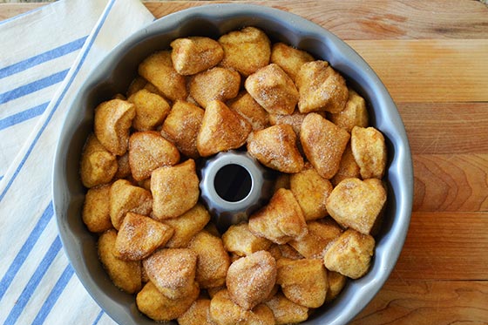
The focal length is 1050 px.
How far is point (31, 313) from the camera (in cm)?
85.6
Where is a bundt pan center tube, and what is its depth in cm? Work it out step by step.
Location: (233, 186)
Opposite edges: (213, 221), (251, 157)
Apparent size = √((251 − 213)² + (221 − 157)²) = 74 px
Real size ≈ 5.5 cm
Depth = focal length × real size / apparent size = 1050 × 5.5 / 74 = 78.0 cm
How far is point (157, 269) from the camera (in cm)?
76.4
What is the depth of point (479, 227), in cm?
88.2
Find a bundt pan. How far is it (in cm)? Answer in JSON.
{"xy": [123, 77], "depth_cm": 79.3}
